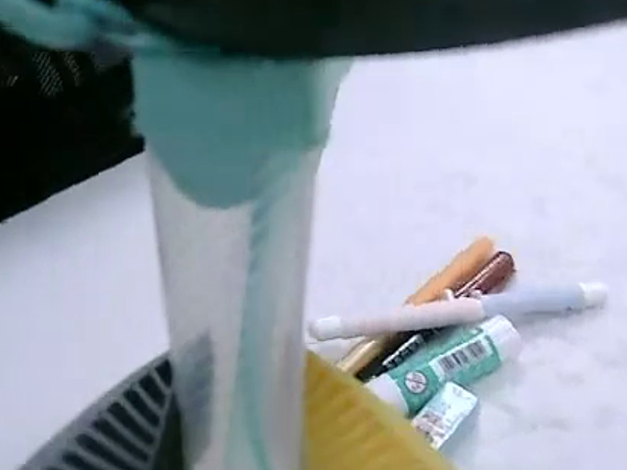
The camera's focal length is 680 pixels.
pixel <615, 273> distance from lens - 0.340 m
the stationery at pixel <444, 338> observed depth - 0.329 m
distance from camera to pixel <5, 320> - 0.403 m
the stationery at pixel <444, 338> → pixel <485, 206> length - 0.098 m
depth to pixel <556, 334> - 0.321 m
